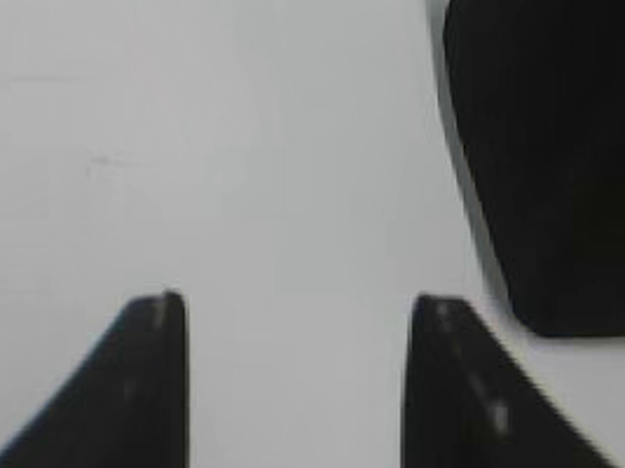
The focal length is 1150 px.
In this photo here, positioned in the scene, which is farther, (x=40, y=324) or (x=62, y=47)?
(x=62, y=47)

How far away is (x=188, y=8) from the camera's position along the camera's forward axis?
0.509 metres

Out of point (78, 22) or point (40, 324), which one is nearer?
point (40, 324)

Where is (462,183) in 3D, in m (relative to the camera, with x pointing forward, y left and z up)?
(0.460, -0.060, 0.020)

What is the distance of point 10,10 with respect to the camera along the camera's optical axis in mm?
502

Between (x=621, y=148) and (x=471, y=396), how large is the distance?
0.885 ft

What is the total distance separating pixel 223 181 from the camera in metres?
0.454

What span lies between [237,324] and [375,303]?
51 millimetres

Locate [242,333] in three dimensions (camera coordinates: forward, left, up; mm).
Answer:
(416, 25, -35)

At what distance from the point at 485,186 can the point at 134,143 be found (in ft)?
0.462

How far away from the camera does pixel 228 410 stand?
1.309 feet

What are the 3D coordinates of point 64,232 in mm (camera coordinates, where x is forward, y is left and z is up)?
(436, 94, 0)

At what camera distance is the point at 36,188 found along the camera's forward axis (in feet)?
1.466

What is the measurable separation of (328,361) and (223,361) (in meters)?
0.037

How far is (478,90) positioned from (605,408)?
0.125 meters

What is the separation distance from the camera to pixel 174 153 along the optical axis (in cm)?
46.0

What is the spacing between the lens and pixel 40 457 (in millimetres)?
87

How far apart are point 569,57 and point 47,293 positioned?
20.2 centimetres

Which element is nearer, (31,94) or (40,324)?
(40,324)

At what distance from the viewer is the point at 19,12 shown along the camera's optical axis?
0.501 meters

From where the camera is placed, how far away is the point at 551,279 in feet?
1.300
